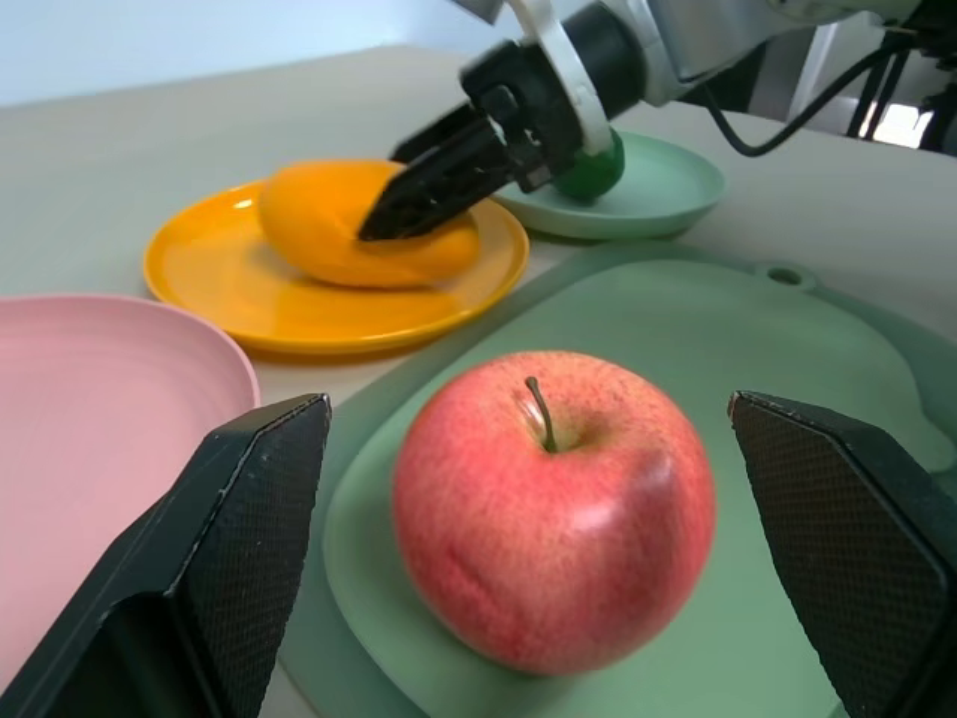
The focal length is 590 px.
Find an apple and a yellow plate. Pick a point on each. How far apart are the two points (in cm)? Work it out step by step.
Apple: at (554, 489), depth ≈ 11.4 cm
Yellow plate: at (211, 265), depth ≈ 30.0 cm
Gap across the image ≈ 16.9 cm
Depth gap = 30.0 - 11.4 = 18.6 cm
Straight-line distance = √(gap across the image² + depth gap²) = √(16.9² + 18.6²) = 25.1 cm
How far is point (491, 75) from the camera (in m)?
0.250
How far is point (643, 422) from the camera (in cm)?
12.7
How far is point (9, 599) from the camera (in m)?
0.159
